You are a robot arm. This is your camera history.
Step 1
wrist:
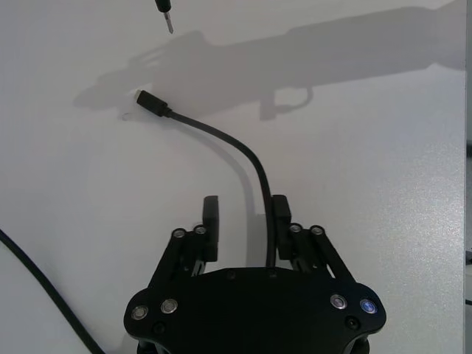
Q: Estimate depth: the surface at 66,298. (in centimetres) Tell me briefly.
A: Depth: 19.3 centimeters.
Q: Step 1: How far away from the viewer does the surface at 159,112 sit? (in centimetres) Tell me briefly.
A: About 24.5 centimeters from the camera.
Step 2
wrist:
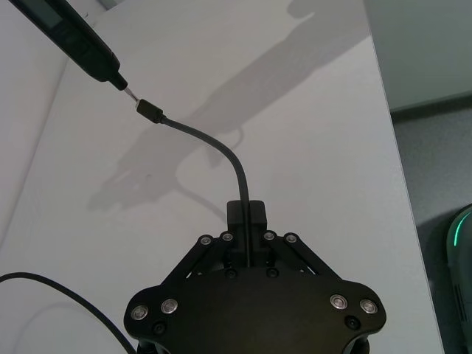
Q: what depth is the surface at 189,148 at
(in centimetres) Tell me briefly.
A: About 34.2 centimeters from the camera.
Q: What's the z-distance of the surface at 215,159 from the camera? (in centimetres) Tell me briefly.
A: I'd estimate 31.8 centimeters.
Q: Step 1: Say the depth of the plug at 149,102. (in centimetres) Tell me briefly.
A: Roughly 24.8 centimeters.
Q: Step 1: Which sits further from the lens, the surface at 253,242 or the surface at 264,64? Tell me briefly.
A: The more distant is the surface at 264,64.
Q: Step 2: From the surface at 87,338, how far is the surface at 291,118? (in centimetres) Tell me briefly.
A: approx 29.2 centimeters
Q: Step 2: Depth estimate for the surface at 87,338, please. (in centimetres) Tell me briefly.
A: Maybe 26.9 centimeters.
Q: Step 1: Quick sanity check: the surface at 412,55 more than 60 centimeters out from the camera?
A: no
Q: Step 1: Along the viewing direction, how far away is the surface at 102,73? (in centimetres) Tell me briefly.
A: The depth is 29.9 centimeters.
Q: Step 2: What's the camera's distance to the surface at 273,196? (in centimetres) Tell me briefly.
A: I'd estimate 26.5 centimeters.
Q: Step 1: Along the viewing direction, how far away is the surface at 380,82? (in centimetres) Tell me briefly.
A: About 24.9 centimeters.
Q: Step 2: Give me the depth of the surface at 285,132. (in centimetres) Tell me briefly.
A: I'd estimate 29.5 centimeters.
